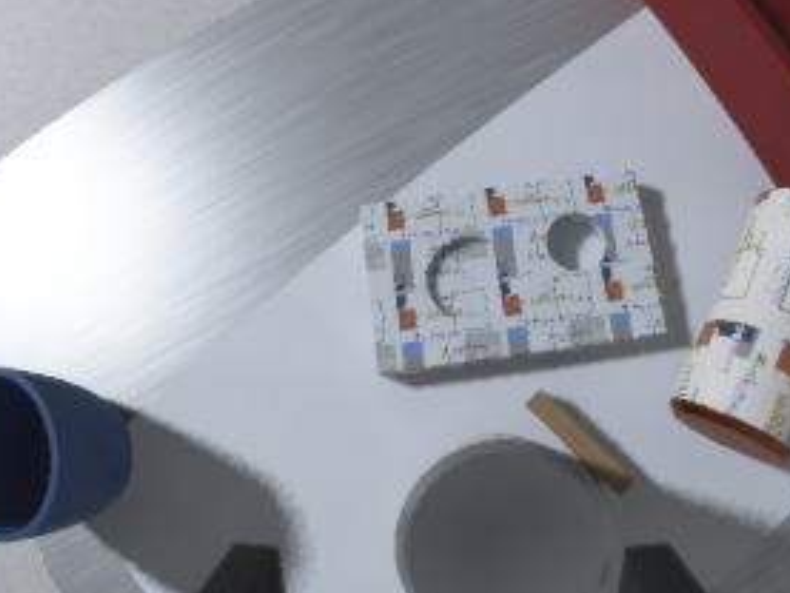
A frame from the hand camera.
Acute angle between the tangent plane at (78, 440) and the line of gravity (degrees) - 1 deg
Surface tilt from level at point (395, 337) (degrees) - 0 deg
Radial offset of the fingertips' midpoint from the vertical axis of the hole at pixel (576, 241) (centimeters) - 12.9 centimetres
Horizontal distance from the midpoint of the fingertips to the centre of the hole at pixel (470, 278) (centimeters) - 10.0 centimetres
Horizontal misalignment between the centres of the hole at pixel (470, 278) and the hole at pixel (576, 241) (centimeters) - 5.6 centimetres
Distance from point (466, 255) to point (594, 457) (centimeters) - 11.7 centimetres
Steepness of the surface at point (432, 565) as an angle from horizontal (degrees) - 0 deg
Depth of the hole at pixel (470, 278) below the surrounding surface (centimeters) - 0.4 centimetres
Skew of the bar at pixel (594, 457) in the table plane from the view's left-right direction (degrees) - 46 deg
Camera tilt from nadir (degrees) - 14 deg
